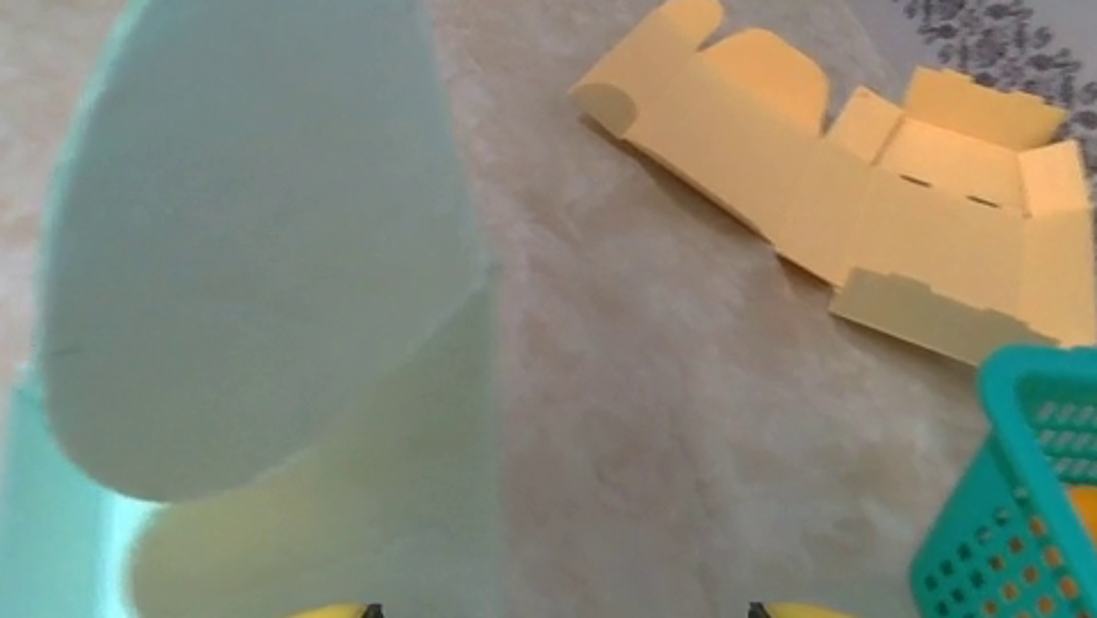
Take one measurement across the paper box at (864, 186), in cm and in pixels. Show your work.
Actual size ≈ 30.7 cm
Opposite edges: (575, 99), (1092, 256)
Size in the image = √((1092 − 575)² + (256 − 99)²) = 540 px
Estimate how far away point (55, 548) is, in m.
0.257
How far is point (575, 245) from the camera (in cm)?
43.6
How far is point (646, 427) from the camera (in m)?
0.376
